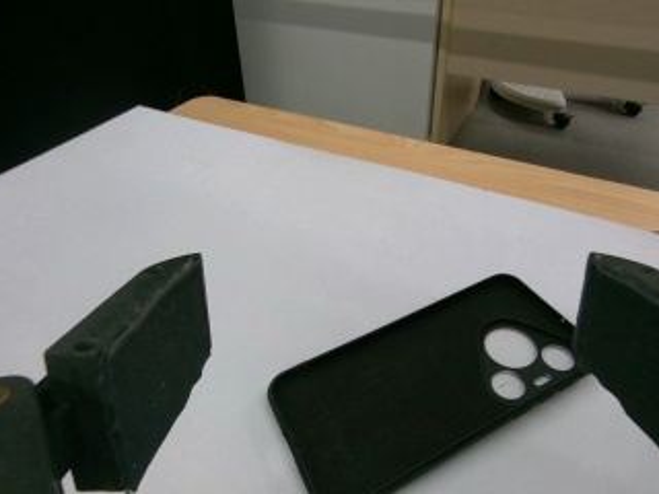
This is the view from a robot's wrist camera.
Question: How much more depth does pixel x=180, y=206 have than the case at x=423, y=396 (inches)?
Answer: 5.6 inches

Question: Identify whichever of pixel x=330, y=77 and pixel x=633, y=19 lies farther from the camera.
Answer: pixel x=330, y=77

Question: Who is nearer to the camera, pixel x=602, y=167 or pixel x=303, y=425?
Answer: pixel x=303, y=425

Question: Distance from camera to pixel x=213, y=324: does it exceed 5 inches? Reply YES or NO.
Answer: YES

